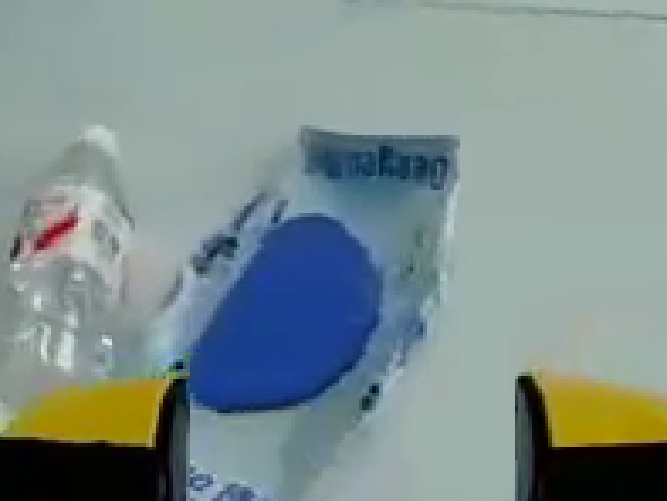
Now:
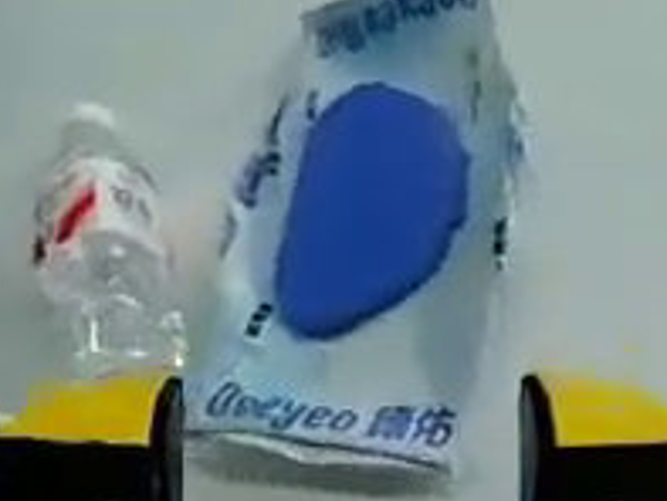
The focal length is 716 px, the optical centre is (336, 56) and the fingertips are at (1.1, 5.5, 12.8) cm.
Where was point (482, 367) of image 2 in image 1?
[318, 484]
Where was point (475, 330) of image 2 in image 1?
[324, 457]
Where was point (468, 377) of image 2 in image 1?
[305, 488]
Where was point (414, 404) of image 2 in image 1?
[257, 492]
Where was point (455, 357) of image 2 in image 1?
[302, 469]
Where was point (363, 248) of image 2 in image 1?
[270, 351]
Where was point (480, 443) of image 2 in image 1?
out of view
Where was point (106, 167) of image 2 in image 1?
[94, 197]
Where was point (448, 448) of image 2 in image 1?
out of view
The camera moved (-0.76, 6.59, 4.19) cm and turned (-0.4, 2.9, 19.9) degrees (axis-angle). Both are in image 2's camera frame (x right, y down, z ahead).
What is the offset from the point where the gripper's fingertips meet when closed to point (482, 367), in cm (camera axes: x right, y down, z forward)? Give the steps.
Same point in image 1: (318, 484)
Lens distortion: too large to triangulate
Depth ≈ 20.2 cm
Right of the camera ≈ 4.5 cm
Down from the camera ≈ 9.6 cm
Offset = (right, down, depth) − fingertips = (4.5, 9.6, 20.2) − (1.1, 5.5, 12.8) = (3.4, 4.1, 7.4) cm
Between the fingers? no
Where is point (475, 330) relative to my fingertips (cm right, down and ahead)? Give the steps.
Same point in image 1: (324, 457)
Lens distortion: too large to triangulate
Depth ≈ 21.2 cm
Right of the camera ≈ 4.4 cm
Down from the camera ≈ 8.7 cm
Offset = (right, down, depth) − fingertips = (4.4, 8.7, 21.2) − (1.1, 5.5, 12.8) = (3.3, 3.2, 8.4) cm
Between the fingers? no
